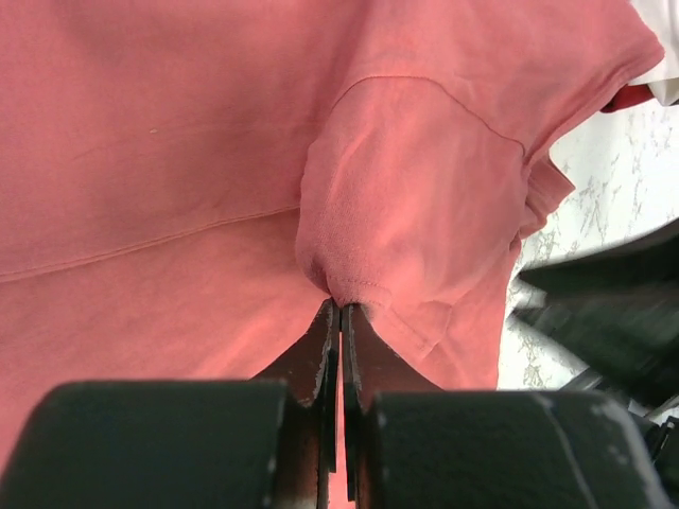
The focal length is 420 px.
Input: Given 4 inches, is the spot at (x=368, y=56) nearer the camera than that? (Y/N)
Output: N.
Input: The spot at (x=549, y=370) and the spot at (x=490, y=209): which is further from the camera?
Output: spot at (x=549, y=370)
Input: Of the spot at (x=483, y=64) and the spot at (x=344, y=253), which lies nearer to the camera?
Output: spot at (x=344, y=253)
